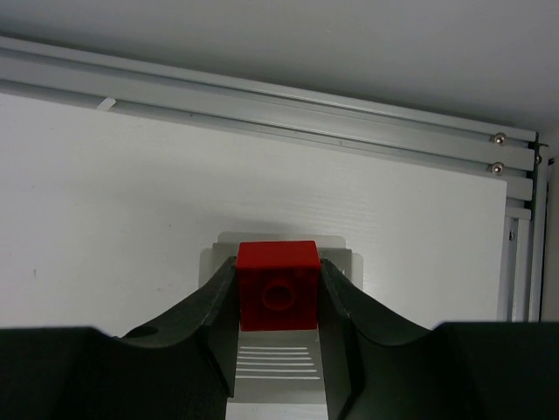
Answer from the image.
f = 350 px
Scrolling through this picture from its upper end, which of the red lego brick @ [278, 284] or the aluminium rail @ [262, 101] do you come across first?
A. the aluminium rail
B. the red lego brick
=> A.
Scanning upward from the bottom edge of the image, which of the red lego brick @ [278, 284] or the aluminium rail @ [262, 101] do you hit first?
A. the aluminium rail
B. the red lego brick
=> B.
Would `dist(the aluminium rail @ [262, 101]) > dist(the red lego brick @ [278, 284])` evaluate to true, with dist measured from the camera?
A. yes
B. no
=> A.
